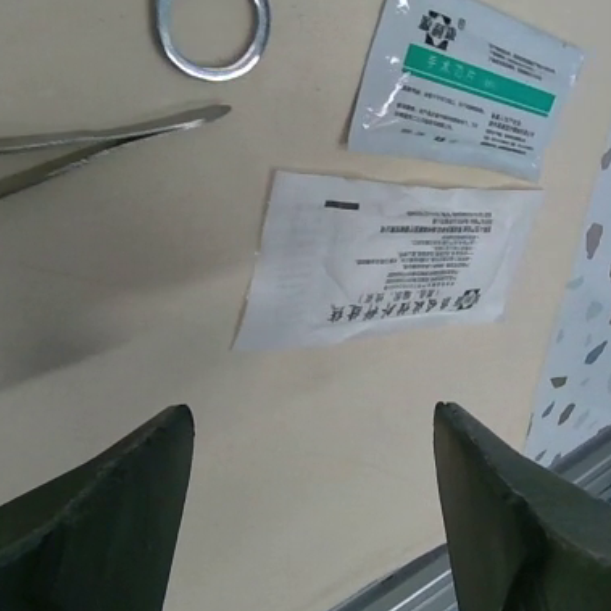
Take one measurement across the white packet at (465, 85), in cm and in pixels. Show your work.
Actual span ≈ 4.7 cm
Edges: (440, 162), (491, 9)
Span in the image = sqrt((491 - 440)^2 + (162 - 9)^2) = 161 px
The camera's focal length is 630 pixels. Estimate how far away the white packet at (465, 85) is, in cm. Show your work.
Depth = focal length * actual span / span in the image = 630 * 4.7 / 161 = 18.4 cm
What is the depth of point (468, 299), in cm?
25.3
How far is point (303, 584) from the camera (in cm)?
28.4
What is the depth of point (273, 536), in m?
0.25
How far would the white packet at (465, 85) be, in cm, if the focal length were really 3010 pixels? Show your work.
Depth = focal length * actual span / span in the image = 3010 * 4.7 / 161 = 87.9 cm
